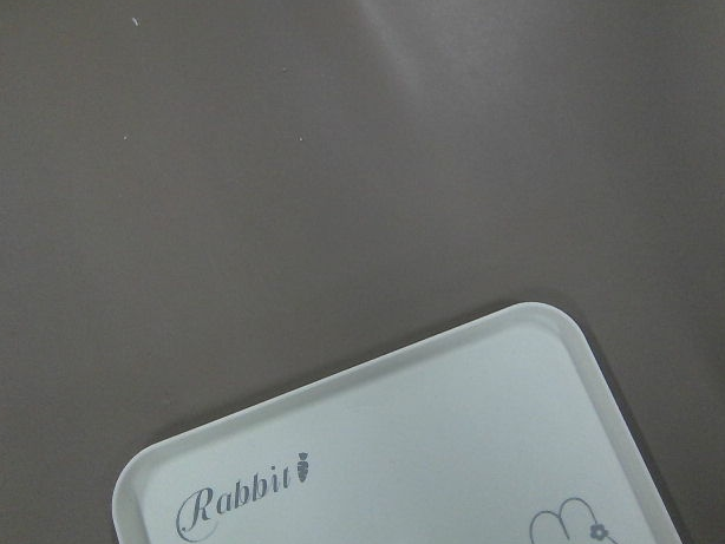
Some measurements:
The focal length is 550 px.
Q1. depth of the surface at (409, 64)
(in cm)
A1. 40.5 centimetres

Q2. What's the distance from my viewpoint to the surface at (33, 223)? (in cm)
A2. 37.1 centimetres

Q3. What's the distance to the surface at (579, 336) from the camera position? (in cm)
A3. 34.9 centimetres

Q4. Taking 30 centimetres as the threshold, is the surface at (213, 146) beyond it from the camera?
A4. yes

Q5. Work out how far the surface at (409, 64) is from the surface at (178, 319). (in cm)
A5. 24.4 centimetres

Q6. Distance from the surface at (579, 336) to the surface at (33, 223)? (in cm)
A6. 36.9 centimetres

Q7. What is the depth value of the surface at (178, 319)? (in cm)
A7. 35.8 centimetres

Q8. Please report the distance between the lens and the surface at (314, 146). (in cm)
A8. 38.8 centimetres

